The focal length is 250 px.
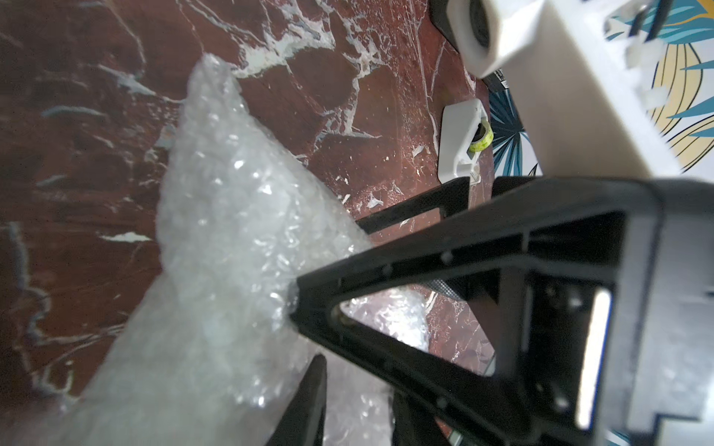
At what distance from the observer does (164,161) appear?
0.409 ft

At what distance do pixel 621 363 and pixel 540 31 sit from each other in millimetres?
86

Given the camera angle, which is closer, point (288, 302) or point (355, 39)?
point (288, 302)

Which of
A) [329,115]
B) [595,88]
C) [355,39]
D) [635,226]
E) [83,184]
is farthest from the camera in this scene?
[355,39]

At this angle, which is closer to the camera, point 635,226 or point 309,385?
point 635,226

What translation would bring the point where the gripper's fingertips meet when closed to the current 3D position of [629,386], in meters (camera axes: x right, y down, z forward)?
(0.050, -0.022, -0.050)

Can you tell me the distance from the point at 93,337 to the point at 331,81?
8.28 inches

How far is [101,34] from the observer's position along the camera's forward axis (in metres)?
0.11

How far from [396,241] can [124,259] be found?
125 millimetres

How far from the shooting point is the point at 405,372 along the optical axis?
6.7cm

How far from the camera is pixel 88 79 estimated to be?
0.11 metres

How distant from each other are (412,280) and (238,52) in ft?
0.55

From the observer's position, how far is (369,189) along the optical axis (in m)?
0.24

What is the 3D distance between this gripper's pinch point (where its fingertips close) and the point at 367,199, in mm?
161

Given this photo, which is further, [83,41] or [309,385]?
[83,41]

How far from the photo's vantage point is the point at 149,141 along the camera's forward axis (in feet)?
0.40

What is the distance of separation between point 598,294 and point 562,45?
0.224 feet

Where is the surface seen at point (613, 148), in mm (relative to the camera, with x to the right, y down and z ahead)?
(74, -20, 71)

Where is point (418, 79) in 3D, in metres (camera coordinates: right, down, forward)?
(0.081, -0.173, 0.324)

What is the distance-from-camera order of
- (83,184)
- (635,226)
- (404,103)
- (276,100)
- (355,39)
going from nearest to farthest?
(635,226), (83,184), (276,100), (355,39), (404,103)

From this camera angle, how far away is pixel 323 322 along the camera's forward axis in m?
0.07

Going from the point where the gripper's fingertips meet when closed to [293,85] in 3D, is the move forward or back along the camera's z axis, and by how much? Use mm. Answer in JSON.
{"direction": "forward", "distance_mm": 88}

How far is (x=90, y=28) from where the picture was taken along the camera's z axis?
108mm

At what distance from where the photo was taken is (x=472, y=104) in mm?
350

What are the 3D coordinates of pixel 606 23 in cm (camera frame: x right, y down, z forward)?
(7.2, -5.4, 7.2)

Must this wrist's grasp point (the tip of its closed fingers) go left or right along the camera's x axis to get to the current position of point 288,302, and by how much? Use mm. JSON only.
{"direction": "left", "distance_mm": 22}

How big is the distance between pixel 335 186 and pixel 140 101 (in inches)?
5.01
